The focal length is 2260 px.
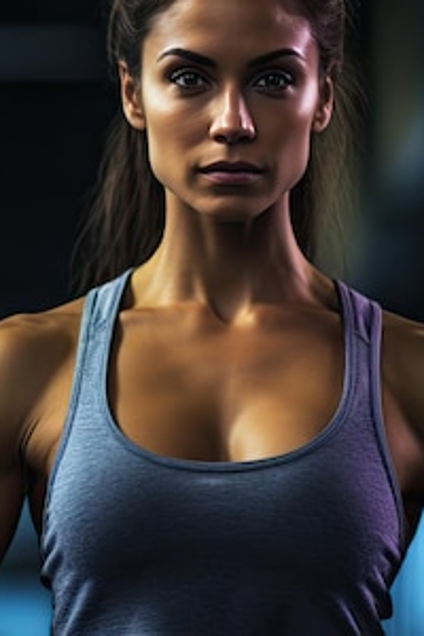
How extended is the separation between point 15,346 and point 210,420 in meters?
0.17

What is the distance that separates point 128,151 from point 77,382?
26 centimetres

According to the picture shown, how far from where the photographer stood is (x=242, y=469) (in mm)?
1624

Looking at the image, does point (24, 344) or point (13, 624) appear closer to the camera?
point (24, 344)

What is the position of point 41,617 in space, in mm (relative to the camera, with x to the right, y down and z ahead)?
(-681, 1197, 9069)

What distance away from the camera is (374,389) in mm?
1706

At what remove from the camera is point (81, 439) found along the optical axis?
1.66 metres

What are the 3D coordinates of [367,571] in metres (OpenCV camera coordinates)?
(0.11, 0.18, 1.64)

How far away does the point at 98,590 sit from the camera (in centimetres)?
163

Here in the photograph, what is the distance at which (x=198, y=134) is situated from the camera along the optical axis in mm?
1705

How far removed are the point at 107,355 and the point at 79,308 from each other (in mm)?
93

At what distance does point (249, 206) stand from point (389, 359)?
16 cm

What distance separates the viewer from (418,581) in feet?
32.0

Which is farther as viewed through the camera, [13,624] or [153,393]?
[13,624]

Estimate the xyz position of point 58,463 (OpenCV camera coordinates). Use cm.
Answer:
(-11, 11, 166)

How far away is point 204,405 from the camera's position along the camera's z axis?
66.6 inches

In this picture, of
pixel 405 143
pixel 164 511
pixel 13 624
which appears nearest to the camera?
pixel 164 511

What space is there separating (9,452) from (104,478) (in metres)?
0.12

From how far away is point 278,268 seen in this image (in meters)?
1.79

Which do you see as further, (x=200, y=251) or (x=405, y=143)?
(x=405, y=143)

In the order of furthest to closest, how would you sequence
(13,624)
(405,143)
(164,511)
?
(13,624)
(405,143)
(164,511)

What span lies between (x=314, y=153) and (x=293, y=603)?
441 millimetres

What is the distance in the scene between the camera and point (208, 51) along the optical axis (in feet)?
5.60
